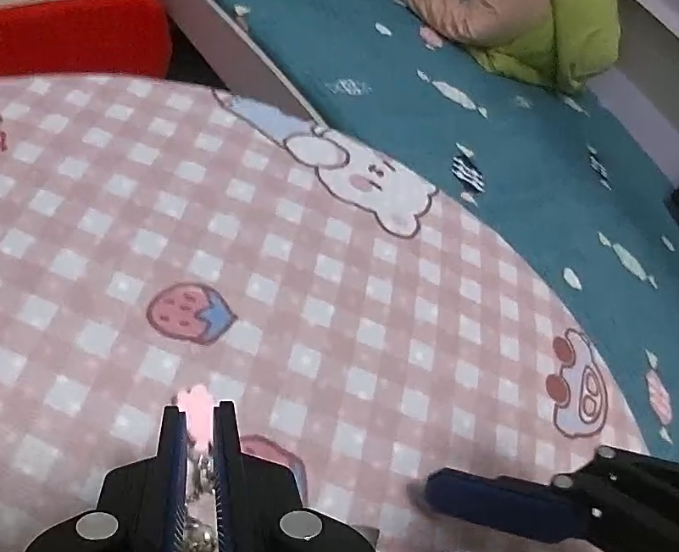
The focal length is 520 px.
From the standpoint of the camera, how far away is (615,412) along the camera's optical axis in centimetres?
25.6

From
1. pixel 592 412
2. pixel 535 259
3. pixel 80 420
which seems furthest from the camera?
pixel 535 259

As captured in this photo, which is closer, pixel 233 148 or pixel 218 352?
pixel 218 352

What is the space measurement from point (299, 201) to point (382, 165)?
67mm

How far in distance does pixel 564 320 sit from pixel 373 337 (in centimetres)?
13.2

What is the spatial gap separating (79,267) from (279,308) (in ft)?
0.263

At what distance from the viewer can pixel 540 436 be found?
224 millimetres

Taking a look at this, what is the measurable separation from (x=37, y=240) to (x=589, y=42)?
4.794 ft

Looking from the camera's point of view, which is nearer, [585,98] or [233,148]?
[233,148]

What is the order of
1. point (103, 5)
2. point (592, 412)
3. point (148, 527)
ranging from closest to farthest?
point (148, 527)
point (592, 412)
point (103, 5)

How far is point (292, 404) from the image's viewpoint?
18.5 cm

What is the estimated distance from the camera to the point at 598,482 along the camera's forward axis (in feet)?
0.516

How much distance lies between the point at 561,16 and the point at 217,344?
1364 millimetres

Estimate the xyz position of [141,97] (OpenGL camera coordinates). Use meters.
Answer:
(-0.101, 0.096, -0.253)

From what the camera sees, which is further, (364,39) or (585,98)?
(585,98)

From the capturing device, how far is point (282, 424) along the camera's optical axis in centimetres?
17.9

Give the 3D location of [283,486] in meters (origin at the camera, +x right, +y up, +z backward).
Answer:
(-0.009, -0.041, -0.096)

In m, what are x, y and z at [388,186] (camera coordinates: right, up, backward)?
(0.028, 0.048, -0.282)

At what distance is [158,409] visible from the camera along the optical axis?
0.163 meters

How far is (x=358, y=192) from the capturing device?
0.882 feet

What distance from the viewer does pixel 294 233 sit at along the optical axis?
23.4cm

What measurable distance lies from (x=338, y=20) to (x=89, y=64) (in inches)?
23.23

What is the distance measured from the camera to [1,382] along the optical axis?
14.4 centimetres
